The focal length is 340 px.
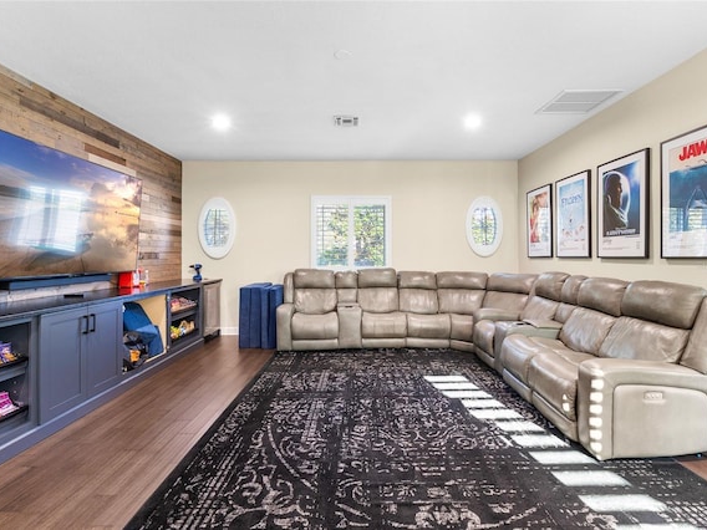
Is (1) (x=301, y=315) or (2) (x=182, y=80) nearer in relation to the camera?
(2) (x=182, y=80)

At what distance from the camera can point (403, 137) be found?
433 centimetres

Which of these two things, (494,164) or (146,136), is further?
(494,164)

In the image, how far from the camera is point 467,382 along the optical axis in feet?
11.2

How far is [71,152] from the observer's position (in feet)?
10.5

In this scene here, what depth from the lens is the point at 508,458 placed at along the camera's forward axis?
215 centimetres

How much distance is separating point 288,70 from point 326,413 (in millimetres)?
2753

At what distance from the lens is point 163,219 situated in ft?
15.7

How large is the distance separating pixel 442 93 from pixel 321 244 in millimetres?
2907

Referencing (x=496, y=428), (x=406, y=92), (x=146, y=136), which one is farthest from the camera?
(x=146, y=136)

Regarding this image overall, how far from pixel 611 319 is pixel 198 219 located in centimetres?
530

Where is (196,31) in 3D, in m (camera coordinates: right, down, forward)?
(-1.04, -1.54, 2.24)

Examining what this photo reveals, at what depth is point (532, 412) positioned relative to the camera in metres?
2.79

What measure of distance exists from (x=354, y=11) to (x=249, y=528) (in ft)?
9.31

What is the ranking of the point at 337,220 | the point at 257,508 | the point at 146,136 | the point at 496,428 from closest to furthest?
the point at 257,508, the point at 496,428, the point at 146,136, the point at 337,220

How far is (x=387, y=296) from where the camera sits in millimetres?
5080

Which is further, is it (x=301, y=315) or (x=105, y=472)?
(x=301, y=315)

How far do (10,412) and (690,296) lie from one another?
450cm

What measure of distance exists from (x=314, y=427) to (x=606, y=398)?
1.89 m

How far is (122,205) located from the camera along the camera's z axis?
353cm

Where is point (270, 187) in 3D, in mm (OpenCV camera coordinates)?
(-1315, -1226, 5369)

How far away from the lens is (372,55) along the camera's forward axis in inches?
99.3

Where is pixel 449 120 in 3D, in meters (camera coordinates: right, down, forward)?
(1.05, -1.59, 3.79)
